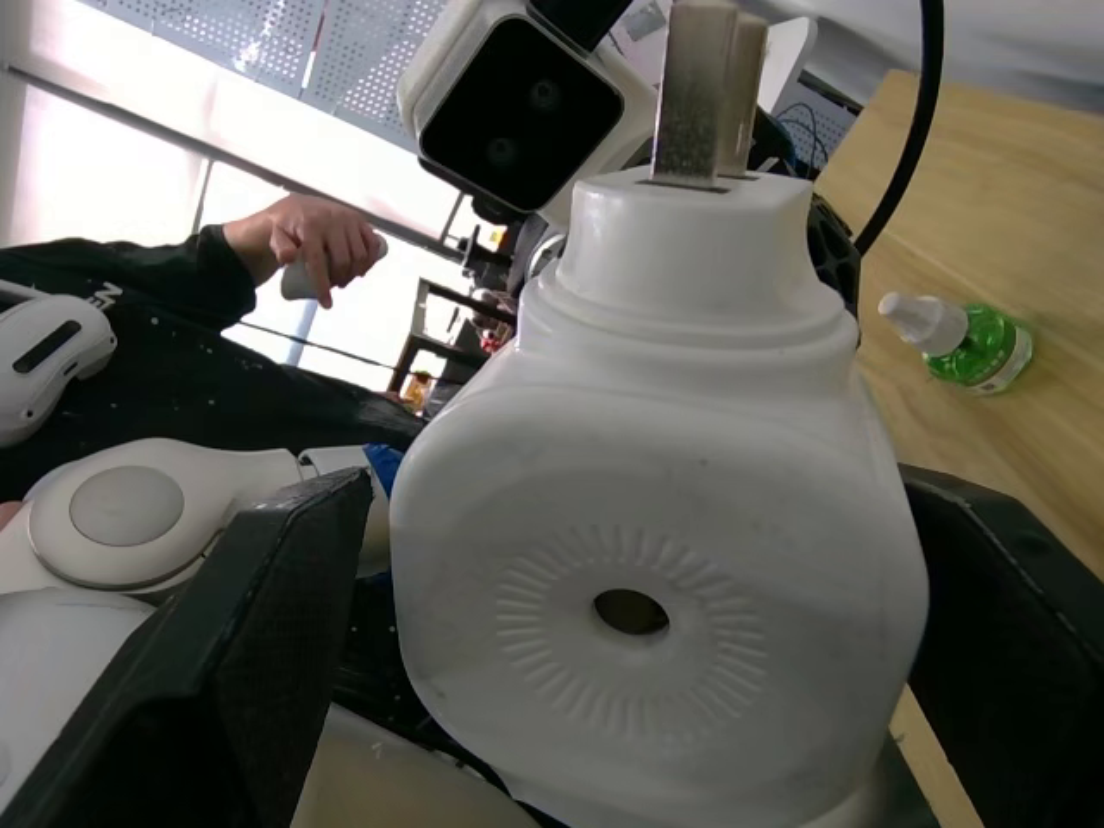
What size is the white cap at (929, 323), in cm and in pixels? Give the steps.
True span ≈ 4.7 cm
Opposite edges: (881, 299), (962, 340)
Span in pixels = sqrt((962 - 881)^2 + (340 - 299)^2) = 91 px
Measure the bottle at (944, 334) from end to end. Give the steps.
True span ≈ 8.5 cm
Opposite edges: (878, 307), (1023, 366)
Span in pixels = sqrt((1023 - 878)^2 + (366 - 307)^2) = 157 px
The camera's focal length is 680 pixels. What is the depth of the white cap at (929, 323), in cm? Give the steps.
Distance = focal length * true span / span in pixels = 680 * 4.7 / 91 = 35.1 cm
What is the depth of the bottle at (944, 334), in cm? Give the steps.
Distance = focal length * true span / span in pixels = 680 * 8.5 / 157 = 36.8 cm
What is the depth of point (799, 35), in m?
0.799
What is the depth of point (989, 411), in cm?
37.2
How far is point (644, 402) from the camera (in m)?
0.066
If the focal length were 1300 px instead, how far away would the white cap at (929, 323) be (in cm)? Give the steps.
Distance = focal length * true span / span in pixels = 1300 * 4.7 / 91 = 67.1 cm
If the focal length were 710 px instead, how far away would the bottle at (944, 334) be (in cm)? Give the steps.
Distance = focal length * true span / span in pixels = 710 * 8.5 / 157 = 38.4 cm
